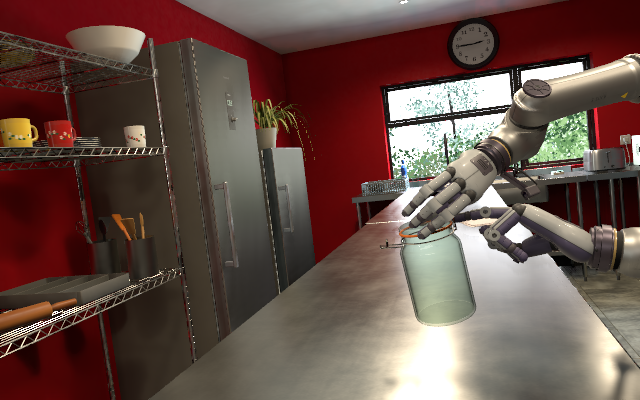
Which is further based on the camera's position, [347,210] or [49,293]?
[347,210]

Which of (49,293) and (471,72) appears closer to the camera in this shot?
(49,293)

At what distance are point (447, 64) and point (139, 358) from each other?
3.864 meters

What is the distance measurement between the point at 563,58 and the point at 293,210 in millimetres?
3181

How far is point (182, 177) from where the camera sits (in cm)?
227.9

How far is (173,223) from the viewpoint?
2162 mm

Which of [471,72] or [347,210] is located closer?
[471,72]

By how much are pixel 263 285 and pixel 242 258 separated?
28.6cm

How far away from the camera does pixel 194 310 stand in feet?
7.654

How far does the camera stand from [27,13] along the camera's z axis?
7.141 ft

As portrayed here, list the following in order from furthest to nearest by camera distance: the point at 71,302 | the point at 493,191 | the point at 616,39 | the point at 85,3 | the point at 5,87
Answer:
the point at 616,39, the point at 493,191, the point at 85,3, the point at 5,87, the point at 71,302

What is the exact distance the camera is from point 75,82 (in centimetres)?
238.5

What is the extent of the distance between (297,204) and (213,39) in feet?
4.994

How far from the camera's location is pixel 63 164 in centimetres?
220.5

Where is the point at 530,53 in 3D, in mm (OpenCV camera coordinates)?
(1974, -1374, 4669)

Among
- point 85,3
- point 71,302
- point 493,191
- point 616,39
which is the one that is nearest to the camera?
point 71,302

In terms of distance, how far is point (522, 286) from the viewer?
95.4cm

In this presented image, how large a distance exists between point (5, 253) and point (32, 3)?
1110 mm

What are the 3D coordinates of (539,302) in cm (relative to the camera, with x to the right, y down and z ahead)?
(37.5, 17.5, 85.0)

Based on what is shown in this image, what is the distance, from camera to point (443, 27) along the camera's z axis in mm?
4856

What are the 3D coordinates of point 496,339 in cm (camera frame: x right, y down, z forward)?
(25.2, 19.9, 71.2)

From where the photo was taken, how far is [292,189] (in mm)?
3285

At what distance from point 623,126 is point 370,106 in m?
2.335
